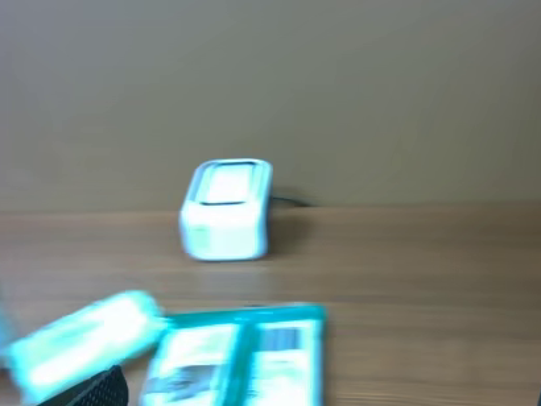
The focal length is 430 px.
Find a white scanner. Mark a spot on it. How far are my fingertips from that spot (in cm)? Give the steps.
Where the fingertips would meet: pixel (331, 393), depth: about 9.5 cm
White scanner: pixel (226, 199), depth: about 50.5 cm
Ahead = object depth - fingertip depth = 50.5 - 9.5 = 41.0 cm
Right of the fingertips: about -12.5 cm
Down from the fingertips: about -7.8 cm
Distance = sqrt(ahead^2 + right^2 + down^2) = sqrt(41.0^2 + (-12.5)^2 + (-7.8)^2) = 43.6 cm
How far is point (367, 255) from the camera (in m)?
0.500
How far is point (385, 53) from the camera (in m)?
0.533
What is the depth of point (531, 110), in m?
0.549
